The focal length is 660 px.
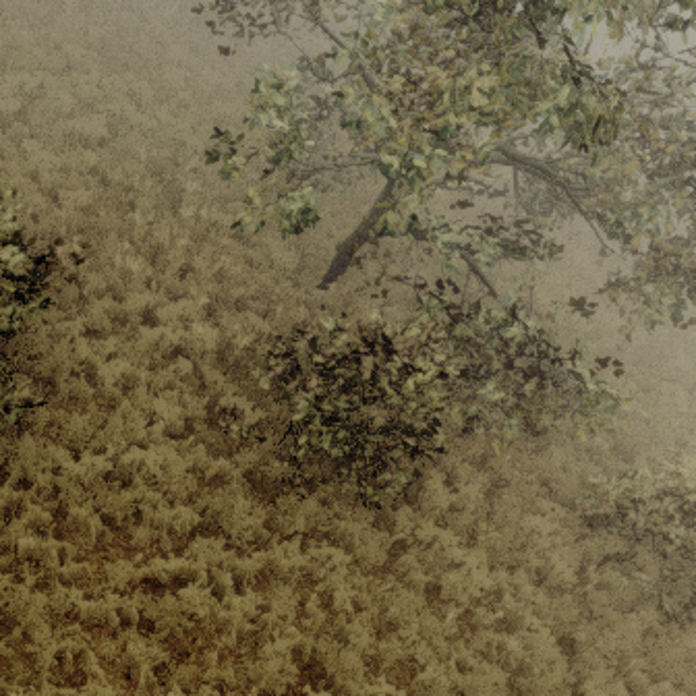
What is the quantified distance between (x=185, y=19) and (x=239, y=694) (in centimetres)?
1986

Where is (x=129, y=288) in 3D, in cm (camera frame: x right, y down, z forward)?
(-363, -97, 1060)

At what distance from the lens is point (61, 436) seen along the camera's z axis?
7809 millimetres

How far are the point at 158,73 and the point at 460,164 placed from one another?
1204cm

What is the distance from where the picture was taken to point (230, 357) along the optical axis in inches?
419

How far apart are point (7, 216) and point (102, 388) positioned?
124 inches

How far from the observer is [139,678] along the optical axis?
6442 mm

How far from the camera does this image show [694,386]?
1779 cm

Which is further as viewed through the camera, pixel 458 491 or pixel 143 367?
pixel 458 491

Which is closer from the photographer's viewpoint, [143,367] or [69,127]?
[143,367]

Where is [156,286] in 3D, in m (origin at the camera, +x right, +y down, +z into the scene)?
(-3.22, -1.01, 10.78)

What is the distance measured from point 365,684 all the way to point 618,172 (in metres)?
6.98

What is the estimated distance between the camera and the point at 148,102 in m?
15.7

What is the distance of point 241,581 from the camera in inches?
311

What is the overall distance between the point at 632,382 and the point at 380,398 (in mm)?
9533

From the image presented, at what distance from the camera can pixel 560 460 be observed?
1211 centimetres

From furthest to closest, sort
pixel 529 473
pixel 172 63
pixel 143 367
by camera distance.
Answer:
pixel 172 63 > pixel 529 473 > pixel 143 367

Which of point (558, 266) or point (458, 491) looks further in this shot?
point (558, 266)

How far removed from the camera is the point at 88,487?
7599 mm

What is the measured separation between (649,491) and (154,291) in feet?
27.5

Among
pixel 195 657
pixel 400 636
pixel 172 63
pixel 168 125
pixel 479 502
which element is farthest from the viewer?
pixel 172 63

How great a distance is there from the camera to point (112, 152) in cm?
1362

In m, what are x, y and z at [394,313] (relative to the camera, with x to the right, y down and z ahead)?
(0.83, -0.64, 13.67)
